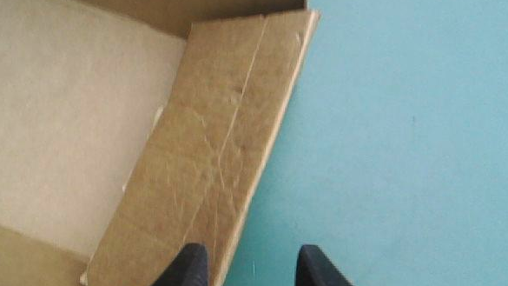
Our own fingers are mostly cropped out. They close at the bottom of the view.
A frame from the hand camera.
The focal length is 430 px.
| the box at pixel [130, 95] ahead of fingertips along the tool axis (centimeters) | 20.6 |
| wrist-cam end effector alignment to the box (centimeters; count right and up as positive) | -8.6, 0.9 |
